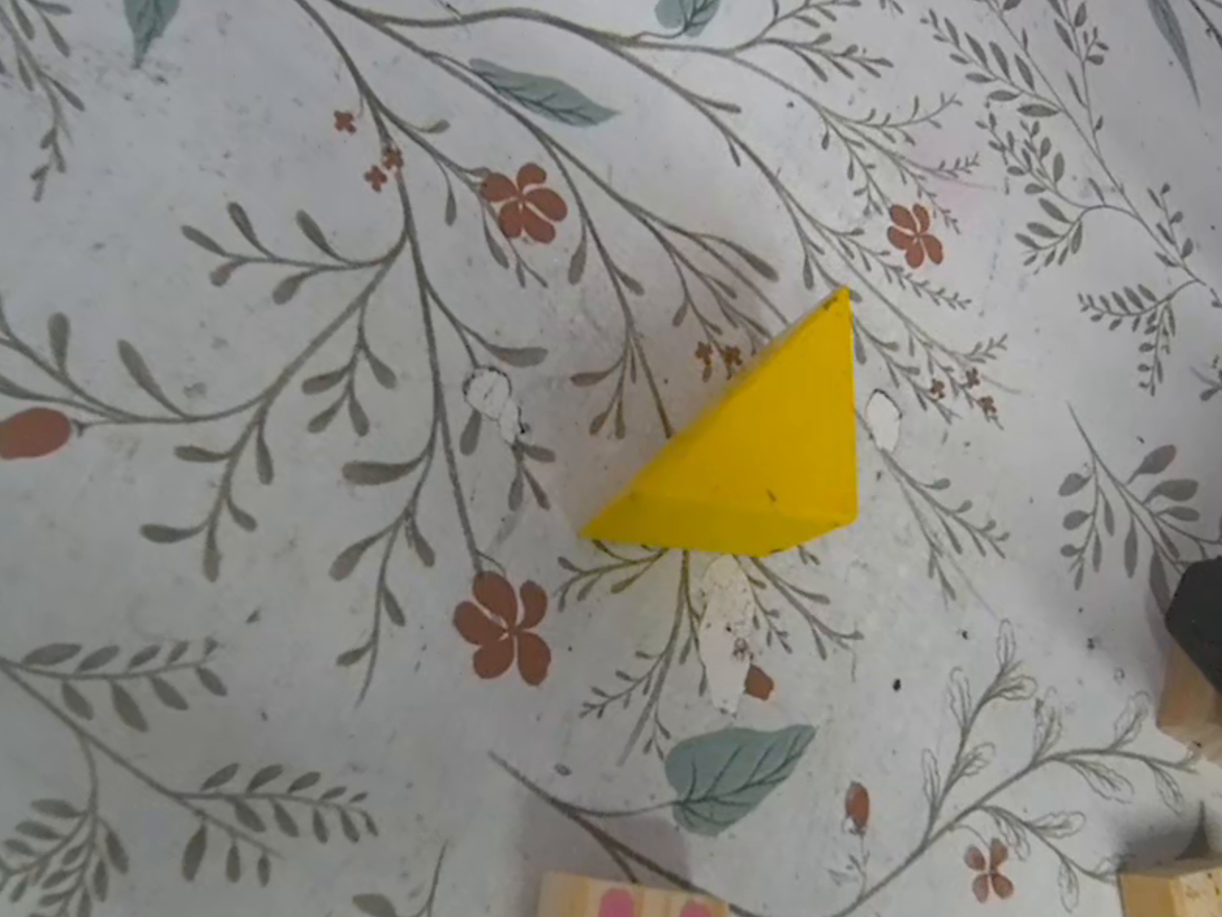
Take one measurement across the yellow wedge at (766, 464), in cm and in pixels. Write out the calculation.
Physical size ~ 2.9 cm
Edge pixels: (710, 406), (831, 532)
Apparent size = sqrt((831 - 710)**2 + (532 - 406)**2) = 175 px
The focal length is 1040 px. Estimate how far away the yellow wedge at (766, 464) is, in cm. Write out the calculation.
Distance = focal length * physical size / apparent size = 1040 * 2.9 / 175 = 17.2 cm
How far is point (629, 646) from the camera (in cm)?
19.1
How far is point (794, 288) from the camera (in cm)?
21.7
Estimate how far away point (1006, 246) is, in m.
0.241
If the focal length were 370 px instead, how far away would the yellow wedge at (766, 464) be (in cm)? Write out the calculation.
Distance = focal length * physical size / apparent size = 370 * 2.9 / 175 = 6.1 cm
